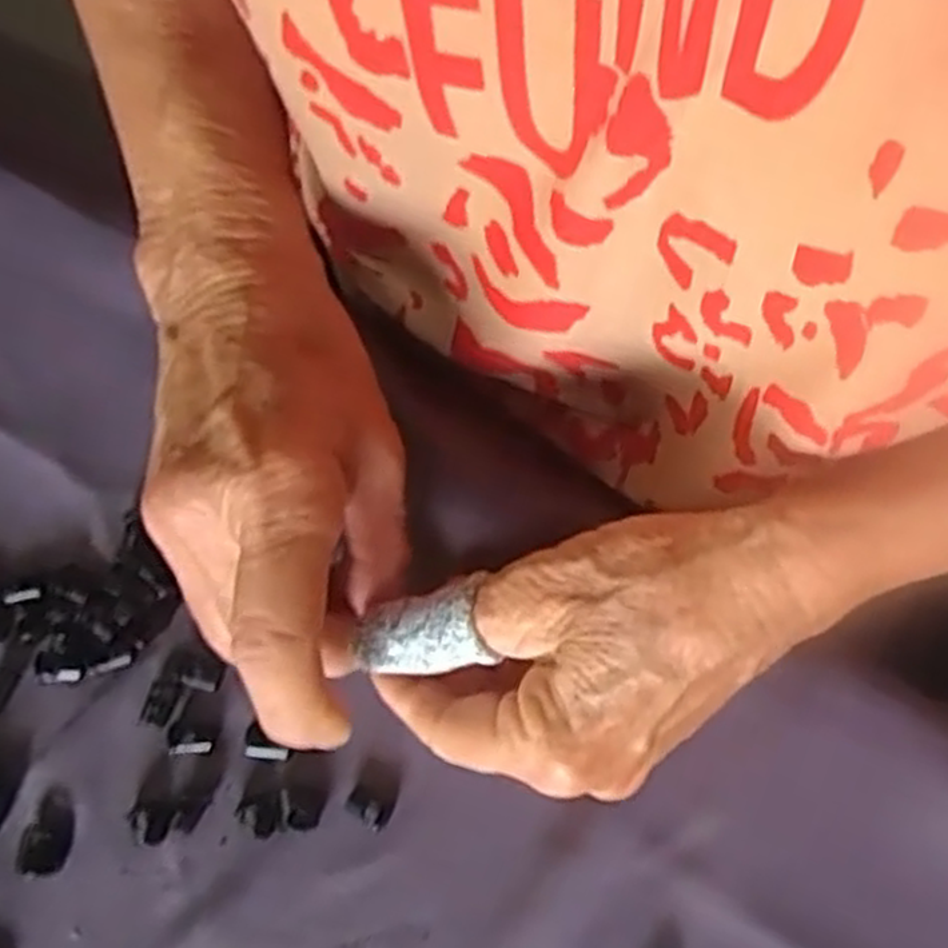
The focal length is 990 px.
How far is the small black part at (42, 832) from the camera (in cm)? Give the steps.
Endpoints: (65, 790), (26, 876)
True size ≈ 2.9 cm
Size in the image = √((65 − 26)² + (876 − 790)²) = 94 px
Depth = focal length × true size ÷ size in the image = 990 × 2.9 ÷ 94 = 30.5 cm
